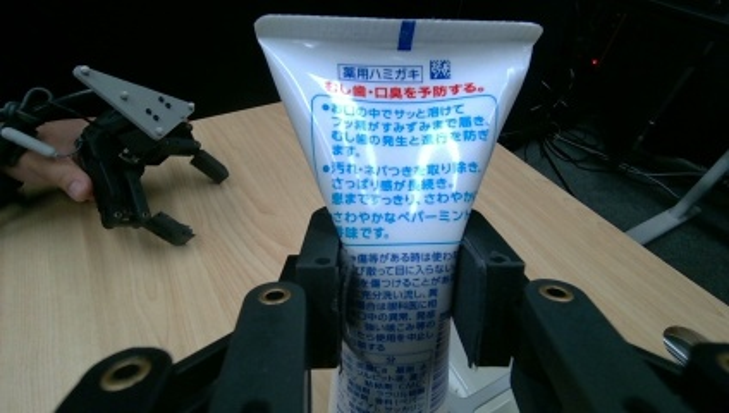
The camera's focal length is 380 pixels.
**Question:** At which pixel can you see a toothpaste tube, and how far away, in meters? (Use "absent" if it's out of view.)
**Answer:** (x=399, y=162), 0.08 m

**Question:** Camera distance of pixel (x=392, y=319)? No need to be exact.
**Answer:** 0.09 m

